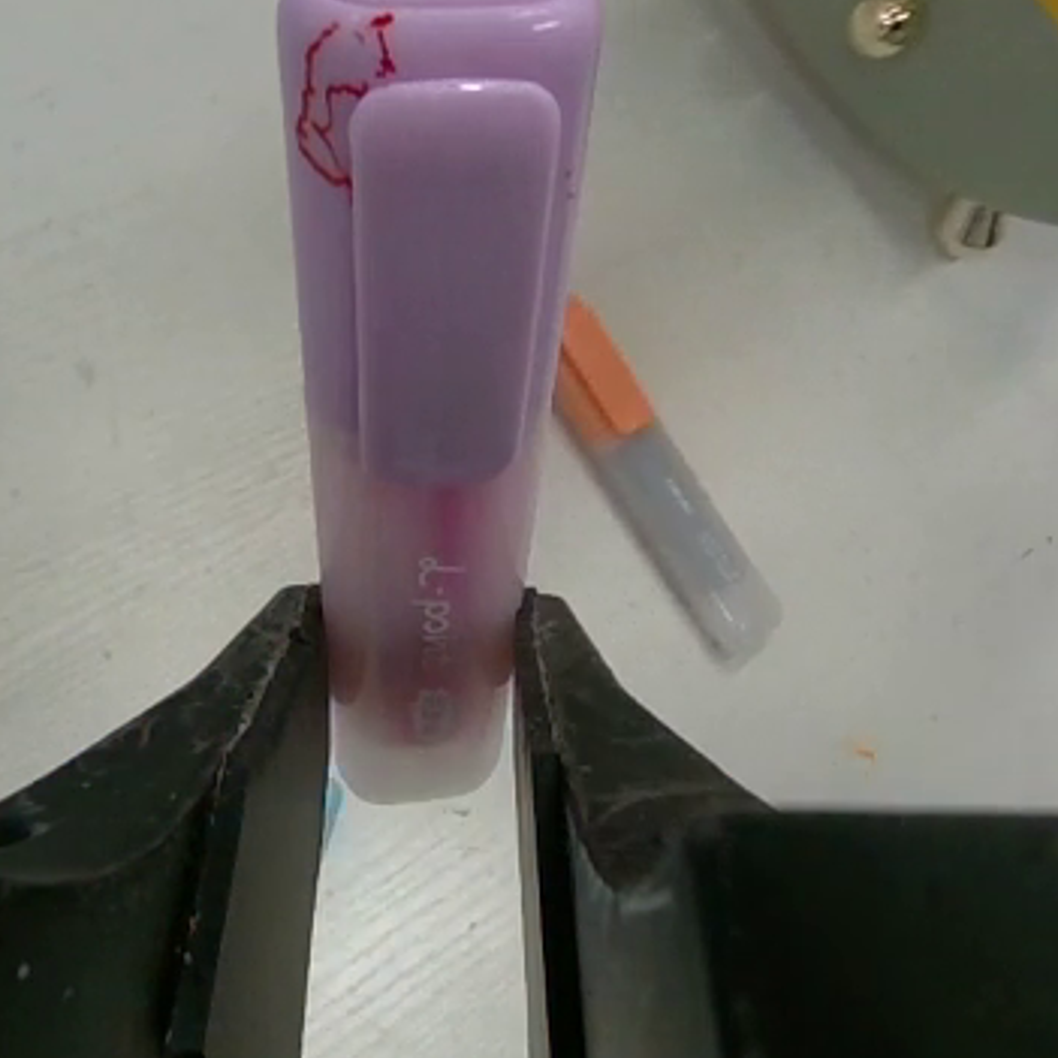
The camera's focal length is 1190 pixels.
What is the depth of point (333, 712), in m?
0.145
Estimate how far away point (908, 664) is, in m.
0.386
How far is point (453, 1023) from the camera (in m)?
0.300
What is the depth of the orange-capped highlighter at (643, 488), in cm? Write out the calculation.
True size ≈ 2.5 cm
Edge pixels: (618, 504), (687, 461)
Size in pixels = √((687 − 618)² + (504 − 461)²) = 81 px
Depth = focal length × true size ÷ size in pixels = 1190 × 2.5 ÷ 81 = 36.7 cm
